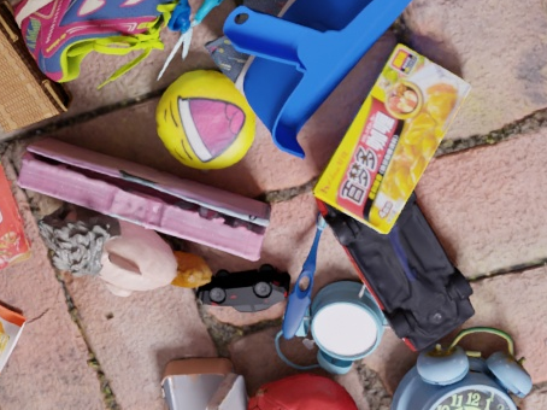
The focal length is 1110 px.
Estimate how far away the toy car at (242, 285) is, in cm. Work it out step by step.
Opposite edges: (195, 297), (290, 283)
Physical size ≈ 9.2 cm
Size in the image = sqrt((290 - 195)^2 + (297 - 283)^2) = 96 px
Depth = focal length * physical size / size in the image = 1110 * 9.2 / 96 = 106.4 cm
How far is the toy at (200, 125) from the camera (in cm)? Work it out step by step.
Opposite edges: (155, 119), (256, 119)
Physical size ≈ 9.3 cm
Size in the image = 256 - 155 = 101 px
Depth = focal length * physical size / size in the image = 1110 * 9.3 / 101 = 102.2 cm
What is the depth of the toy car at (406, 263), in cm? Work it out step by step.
Opposite edges: (326, 205), (419, 351)
Physical size ≈ 15.9 cm
Size in the image = sqrt((419 - 326)^2 + (351 - 205)^2) = 173 px
Depth = focal length * physical size / size in the image = 1110 * 15.9 / 173 = 102.0 cm
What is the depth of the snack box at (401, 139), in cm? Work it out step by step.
Opposite edges: (436, 63), (349, 217)
Physical size ≈ 15.4 cm
Size in the image = sqrt((436 - 349)^2 + (217 - 63)^2) = 177 px
Depth = focal length * physical size / size in the image = 1110 * 15.4 / 177 = 96.6 cm
